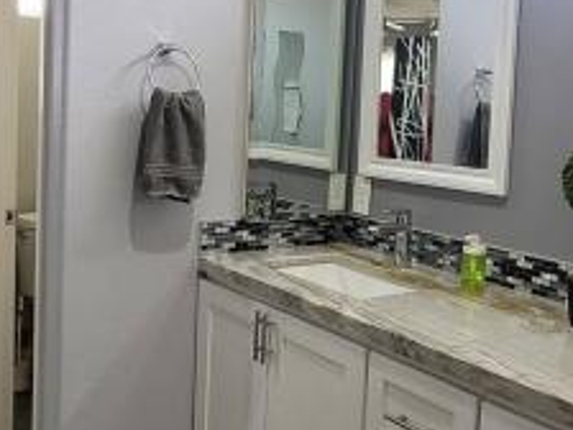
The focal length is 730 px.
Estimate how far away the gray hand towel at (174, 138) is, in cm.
211.5
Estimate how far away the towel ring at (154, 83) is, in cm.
217.0
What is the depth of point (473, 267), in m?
2.025
